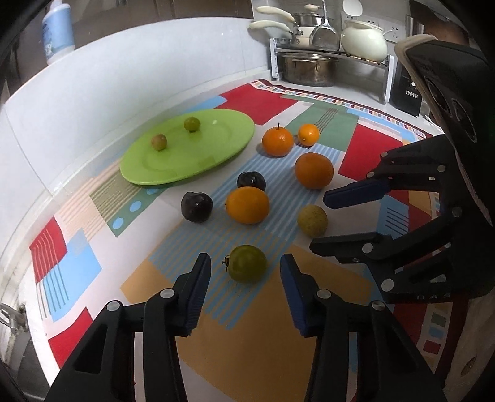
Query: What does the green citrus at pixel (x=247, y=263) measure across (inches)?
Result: About 1.1 in
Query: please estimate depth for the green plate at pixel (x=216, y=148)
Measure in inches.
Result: About 10.0 in
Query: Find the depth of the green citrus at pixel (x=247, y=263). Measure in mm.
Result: About 122 mm
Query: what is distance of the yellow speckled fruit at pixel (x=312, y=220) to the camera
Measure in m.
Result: About 0.141 m
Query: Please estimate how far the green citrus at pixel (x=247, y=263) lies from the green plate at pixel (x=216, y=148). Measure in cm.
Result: About 18.4 cm
